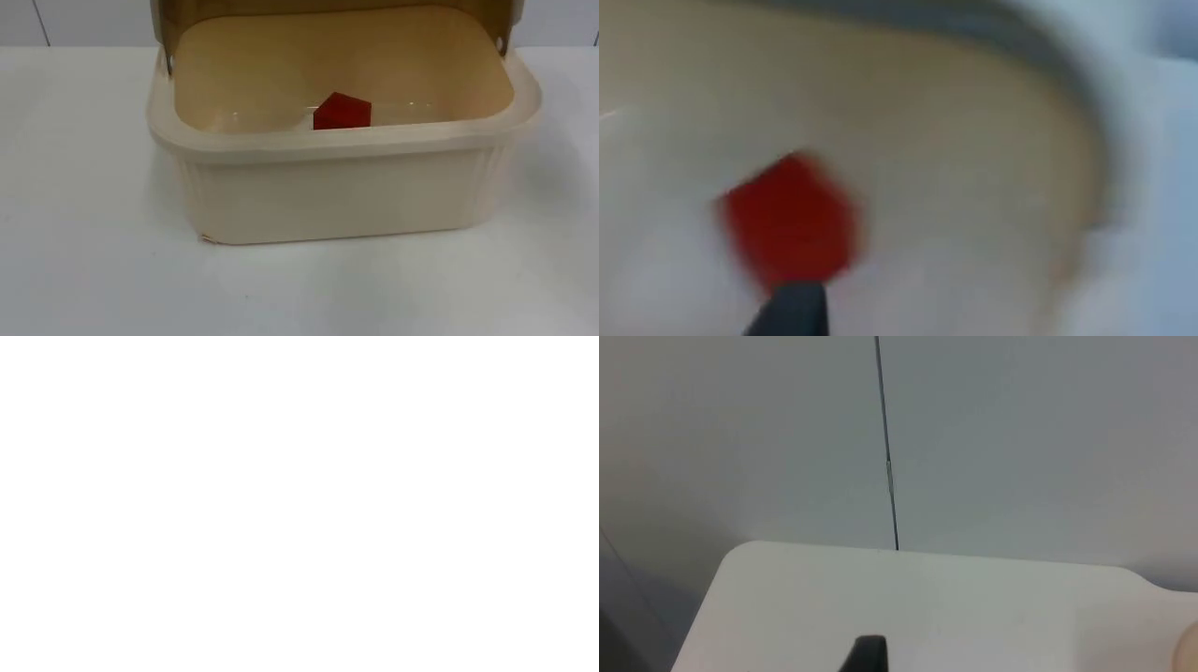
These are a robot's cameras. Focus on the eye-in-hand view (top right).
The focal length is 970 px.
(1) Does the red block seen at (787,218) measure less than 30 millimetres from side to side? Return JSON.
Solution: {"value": false}
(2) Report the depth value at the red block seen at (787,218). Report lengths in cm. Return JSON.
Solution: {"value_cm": 48.1}
